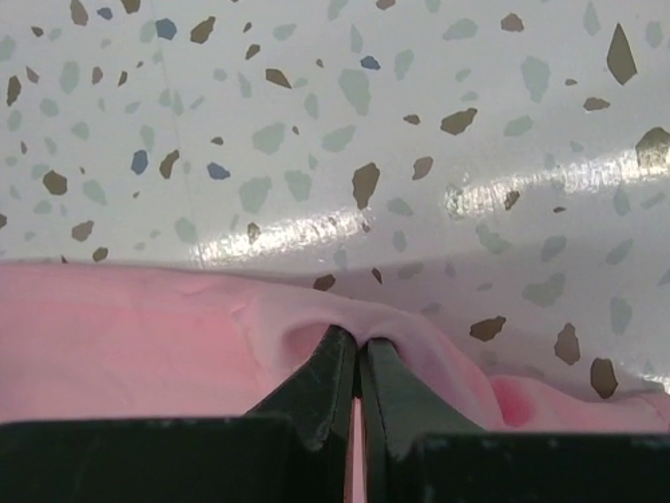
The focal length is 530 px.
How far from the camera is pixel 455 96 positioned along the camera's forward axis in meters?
0.267

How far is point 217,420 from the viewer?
1.36 inches

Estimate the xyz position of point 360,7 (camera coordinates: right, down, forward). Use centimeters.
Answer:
(1.4, -12.9, 28.0)

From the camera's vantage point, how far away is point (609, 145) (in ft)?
0.797

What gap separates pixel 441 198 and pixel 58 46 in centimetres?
27.1

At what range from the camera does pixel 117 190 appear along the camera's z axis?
34.5cm

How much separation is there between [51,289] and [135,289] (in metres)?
0.085

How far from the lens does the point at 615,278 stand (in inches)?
9.68

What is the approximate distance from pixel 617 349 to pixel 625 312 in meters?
0.019

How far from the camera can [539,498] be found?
0.030m

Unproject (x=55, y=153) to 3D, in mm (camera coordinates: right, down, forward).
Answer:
(-186, -65, 361)

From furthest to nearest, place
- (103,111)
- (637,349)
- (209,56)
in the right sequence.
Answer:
(103,111), (209,56), (637,349)

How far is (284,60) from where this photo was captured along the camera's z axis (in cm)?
29.8

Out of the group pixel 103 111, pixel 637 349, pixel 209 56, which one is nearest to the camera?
pixel 637 349

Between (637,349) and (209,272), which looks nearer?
(637,349)

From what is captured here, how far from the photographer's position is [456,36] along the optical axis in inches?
10.40

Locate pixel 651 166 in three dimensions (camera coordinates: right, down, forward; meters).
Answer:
(0.148, -0.040, 0.237)

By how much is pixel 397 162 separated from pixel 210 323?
17.3cm

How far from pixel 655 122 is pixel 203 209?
246mm

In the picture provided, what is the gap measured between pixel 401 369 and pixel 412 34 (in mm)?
218

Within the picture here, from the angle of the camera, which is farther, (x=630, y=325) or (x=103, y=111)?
(x=103, y=111)

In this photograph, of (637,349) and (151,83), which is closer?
(637,349)

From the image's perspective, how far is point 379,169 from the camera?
0.930ft
